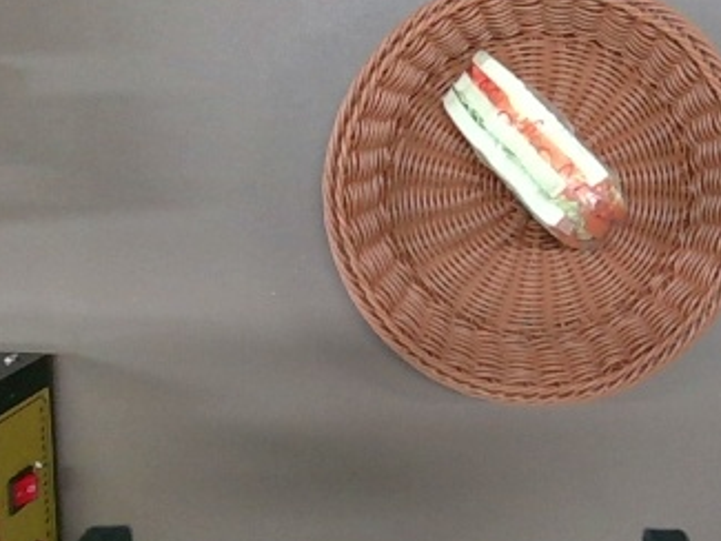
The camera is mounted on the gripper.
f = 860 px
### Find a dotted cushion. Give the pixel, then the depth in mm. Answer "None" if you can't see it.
None

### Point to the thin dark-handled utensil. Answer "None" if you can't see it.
None

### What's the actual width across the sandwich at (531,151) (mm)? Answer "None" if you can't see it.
50 millimetres

